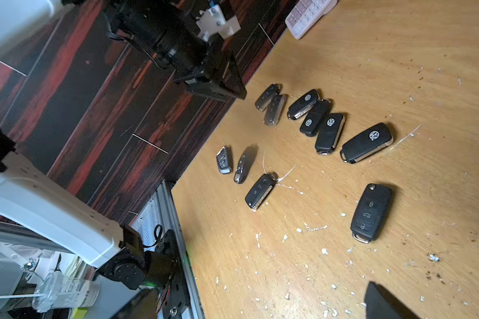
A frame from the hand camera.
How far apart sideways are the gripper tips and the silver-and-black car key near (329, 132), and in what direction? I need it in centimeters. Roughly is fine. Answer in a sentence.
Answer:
I need to move sideways to line up with the silver-and-black car key near (329, 132), and the move is 12 cm right.
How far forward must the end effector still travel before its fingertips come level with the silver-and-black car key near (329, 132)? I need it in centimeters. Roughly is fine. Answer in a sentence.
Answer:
In the pointing direction, the distance still to close between the jaws and the silver-and-black car key near (329, 132) is 28 cm.
